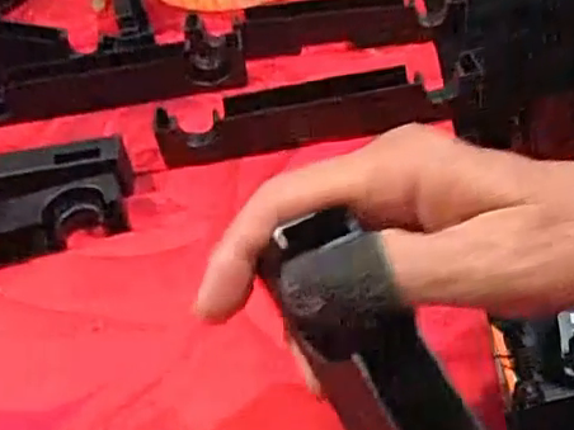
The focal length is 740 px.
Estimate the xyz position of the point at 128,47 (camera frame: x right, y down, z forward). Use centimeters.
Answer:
(-10.9, -11.6, 52.2)

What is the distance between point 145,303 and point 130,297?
0.034 ft

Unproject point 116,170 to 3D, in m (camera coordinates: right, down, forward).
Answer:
(-0.098, -0.025, 0.431)

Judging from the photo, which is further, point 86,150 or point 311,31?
point 311,31

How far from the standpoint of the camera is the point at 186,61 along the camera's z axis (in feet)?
1.675

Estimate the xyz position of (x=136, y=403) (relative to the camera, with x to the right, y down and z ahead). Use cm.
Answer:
(-6.8, 8.5, 33.4)

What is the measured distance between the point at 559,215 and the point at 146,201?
0.919ft

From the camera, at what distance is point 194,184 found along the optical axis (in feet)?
1.463

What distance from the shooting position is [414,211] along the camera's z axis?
217mm

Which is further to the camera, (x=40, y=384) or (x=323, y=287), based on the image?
(x=40, y=384)

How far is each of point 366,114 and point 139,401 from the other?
219 millimetres

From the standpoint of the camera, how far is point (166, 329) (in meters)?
0.359

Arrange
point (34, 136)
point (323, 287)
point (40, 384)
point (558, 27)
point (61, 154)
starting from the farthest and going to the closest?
point (558, 27) > point (34, 136) > point (61, 154) > point (40, 384) > point (323, 287)

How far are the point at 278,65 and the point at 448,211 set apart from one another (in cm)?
34.1

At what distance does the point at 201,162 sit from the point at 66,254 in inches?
3.92

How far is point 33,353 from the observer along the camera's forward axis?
14.25 inches

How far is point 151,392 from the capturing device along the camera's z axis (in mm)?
337

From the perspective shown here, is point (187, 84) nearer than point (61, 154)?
No

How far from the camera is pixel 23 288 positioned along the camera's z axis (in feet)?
1.285

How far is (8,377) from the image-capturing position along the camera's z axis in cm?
35.4

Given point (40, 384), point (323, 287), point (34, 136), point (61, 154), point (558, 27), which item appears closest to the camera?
point (323, 287)

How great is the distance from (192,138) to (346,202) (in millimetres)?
251

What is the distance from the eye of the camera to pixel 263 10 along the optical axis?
0.519m
